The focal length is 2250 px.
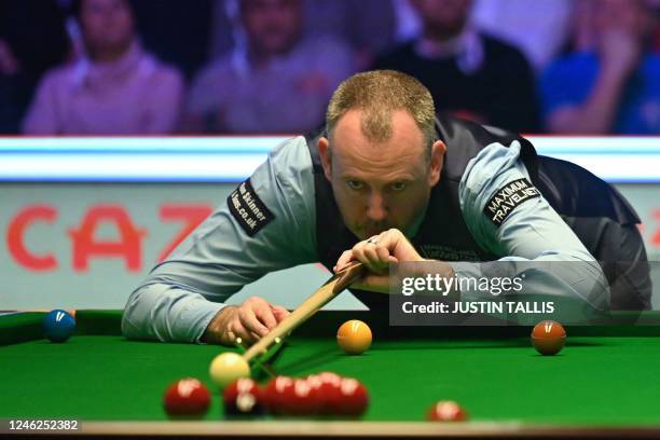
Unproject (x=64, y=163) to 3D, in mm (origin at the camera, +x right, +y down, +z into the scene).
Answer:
(-1455, -310, 12289)

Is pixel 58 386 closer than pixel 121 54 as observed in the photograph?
Yes

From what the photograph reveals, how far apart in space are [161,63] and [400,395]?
8555 millimetres

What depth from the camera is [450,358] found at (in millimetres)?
5102

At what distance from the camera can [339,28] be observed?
1221 cm

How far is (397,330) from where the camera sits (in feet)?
19.8

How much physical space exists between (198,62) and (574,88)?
2.06 m

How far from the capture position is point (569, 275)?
5617mm

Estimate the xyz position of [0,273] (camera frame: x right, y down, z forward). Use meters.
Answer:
(-1.83, 0.30, 12.47)

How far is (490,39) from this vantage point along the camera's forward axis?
39.4ft

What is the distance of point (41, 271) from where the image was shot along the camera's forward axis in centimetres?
1240

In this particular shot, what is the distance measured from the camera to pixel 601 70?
12.0 m

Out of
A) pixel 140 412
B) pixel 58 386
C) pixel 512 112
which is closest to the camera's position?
pixel 140 412

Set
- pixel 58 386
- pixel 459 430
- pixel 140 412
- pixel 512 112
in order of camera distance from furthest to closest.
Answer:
pixel 512 112, pixel 58 386, pixel 140 412, pixel 459 430

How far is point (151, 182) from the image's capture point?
12195 millimetres

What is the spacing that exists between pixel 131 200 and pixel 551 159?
5266mm

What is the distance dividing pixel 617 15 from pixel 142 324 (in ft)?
20.9

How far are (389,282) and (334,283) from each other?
0.14m

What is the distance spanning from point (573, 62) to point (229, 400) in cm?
868

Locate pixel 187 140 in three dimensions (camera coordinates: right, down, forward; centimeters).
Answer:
(-77, -43, 1216)

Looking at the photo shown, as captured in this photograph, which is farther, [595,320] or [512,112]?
[512,112]

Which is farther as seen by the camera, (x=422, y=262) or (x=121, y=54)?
(x=121, y=54)

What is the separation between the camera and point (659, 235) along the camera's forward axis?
39.0ft
